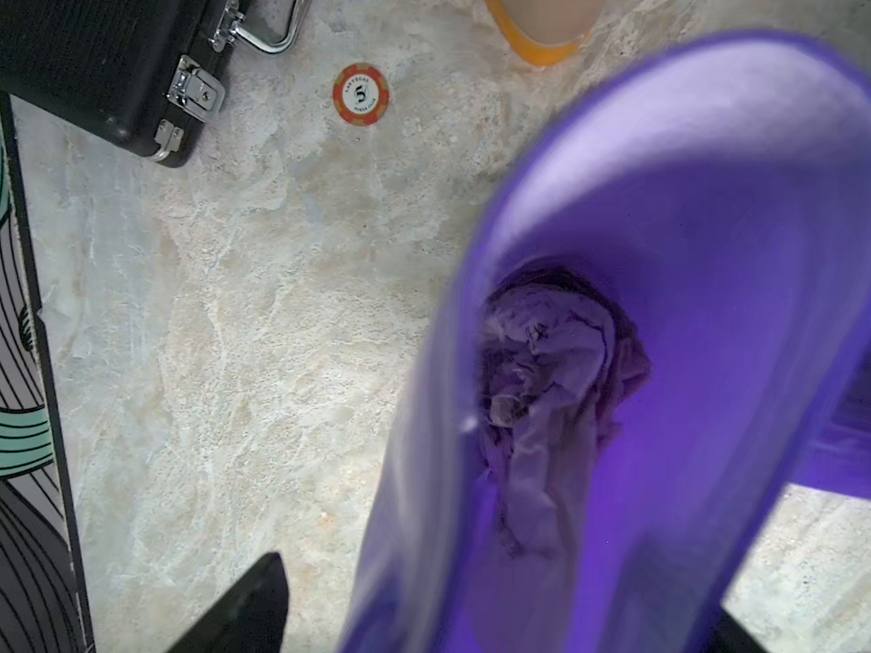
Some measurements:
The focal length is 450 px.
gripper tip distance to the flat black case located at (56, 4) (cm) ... 38
